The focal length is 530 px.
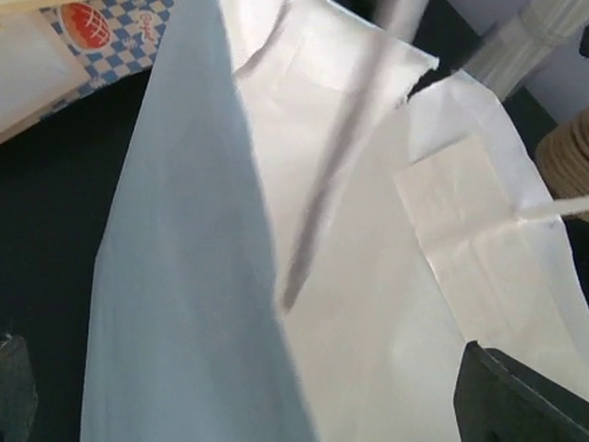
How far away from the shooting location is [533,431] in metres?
0.075

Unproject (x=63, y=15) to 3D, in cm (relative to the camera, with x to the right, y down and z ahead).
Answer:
(-18.8, -16.7, 40.3)

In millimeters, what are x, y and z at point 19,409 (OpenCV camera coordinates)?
(-47, 32, 87)

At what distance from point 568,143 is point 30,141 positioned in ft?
1.633

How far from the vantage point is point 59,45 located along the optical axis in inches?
14.98

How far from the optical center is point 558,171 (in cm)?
55.3

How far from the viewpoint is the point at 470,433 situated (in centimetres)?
9.4

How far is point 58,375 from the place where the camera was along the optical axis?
339 millimetres

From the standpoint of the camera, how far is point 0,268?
349 millimetres

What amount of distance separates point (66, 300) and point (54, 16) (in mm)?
227

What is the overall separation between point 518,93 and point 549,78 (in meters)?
0.073

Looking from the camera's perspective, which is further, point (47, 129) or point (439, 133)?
point (47, 129)

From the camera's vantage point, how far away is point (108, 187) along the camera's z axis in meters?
0.407

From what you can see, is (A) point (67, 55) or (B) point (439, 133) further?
(A) point (67, 55)

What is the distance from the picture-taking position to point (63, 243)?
0.375 metres

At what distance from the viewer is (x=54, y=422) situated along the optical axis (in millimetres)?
328

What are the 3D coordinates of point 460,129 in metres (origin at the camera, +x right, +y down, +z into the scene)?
(0.072, -0.040, 0.235)

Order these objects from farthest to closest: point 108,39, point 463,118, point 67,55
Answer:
1. point 108,39
2. point 67,55
3. point 463,118

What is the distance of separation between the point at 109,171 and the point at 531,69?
17.98 inches

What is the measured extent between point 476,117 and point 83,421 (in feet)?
0.935

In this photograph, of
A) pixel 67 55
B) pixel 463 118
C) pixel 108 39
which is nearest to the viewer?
pixel 463 118

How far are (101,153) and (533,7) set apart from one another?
0.442 m

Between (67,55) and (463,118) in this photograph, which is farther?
(67,55)
